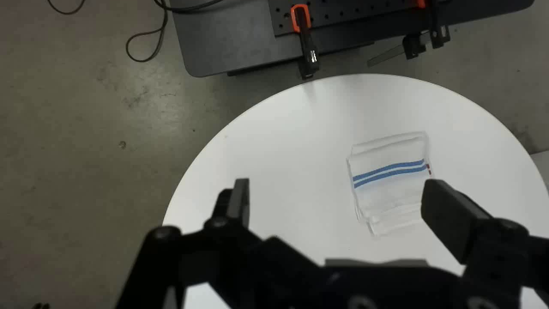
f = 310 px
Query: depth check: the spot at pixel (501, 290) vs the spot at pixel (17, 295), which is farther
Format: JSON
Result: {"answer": "spot at pixel (17, 295)"}
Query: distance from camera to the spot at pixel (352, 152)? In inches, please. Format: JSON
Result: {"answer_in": 26.2}
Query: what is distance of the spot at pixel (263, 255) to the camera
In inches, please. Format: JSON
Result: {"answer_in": 3.6}
